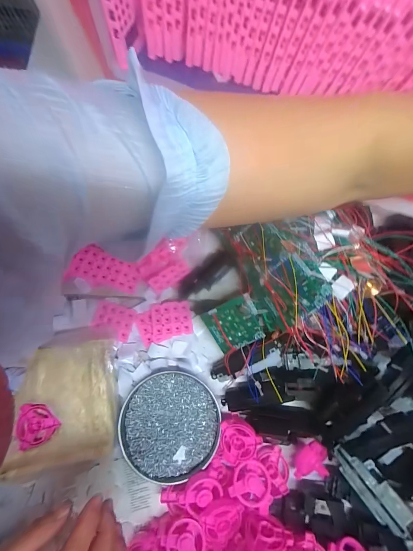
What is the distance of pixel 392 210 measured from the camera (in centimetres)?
41.1

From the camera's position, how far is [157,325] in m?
0.379

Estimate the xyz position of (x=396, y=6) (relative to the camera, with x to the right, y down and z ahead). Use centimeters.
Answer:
(23.8, -33.8, 31.8)

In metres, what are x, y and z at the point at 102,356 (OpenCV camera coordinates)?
(-0.152, 0.118, 0.369)

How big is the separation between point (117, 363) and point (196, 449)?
6.30 inches

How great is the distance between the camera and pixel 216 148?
14.4cm

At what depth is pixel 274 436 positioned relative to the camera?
0.343m

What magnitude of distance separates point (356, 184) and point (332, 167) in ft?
0.096

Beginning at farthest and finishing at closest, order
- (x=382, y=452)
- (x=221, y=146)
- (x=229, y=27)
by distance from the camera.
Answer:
(x=229, y=27) → (x=382, y=452) → (x=221, y=146)

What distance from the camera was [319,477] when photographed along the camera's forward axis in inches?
13.89

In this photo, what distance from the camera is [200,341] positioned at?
39.0 centimetres

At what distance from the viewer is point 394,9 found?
1.052 ft

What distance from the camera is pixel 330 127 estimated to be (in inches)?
6.29

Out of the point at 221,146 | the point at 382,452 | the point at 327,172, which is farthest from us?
the point at 382,452

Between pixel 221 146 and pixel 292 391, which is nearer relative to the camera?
pixel 221 146

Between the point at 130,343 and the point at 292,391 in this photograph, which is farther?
the point at 130,343

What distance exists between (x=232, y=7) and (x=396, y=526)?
71.6cm

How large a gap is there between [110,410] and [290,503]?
271mm

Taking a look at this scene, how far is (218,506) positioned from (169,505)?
69mm

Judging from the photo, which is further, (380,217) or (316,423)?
(380,217)

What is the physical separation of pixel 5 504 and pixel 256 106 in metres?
0.549

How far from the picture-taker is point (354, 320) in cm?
32.2

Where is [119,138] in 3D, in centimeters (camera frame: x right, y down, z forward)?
(-4.4, -7.0, 13.0)
